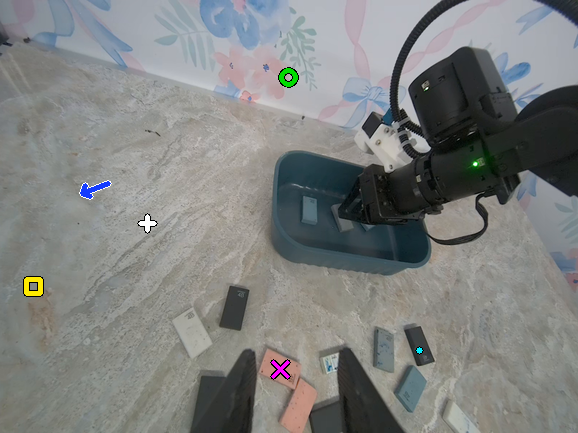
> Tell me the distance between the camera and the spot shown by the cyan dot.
around 0.325 m
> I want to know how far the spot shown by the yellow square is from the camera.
around 0.256 m
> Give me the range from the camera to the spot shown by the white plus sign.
around 0.321 m
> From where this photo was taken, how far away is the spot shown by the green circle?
around 0.504 m
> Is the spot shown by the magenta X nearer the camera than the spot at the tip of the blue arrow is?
yes
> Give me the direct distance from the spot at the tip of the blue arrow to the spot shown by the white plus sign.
around 0.087 m
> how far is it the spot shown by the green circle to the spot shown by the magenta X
around 0.488 m
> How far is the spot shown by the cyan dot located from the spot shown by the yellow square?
around 0.457 m
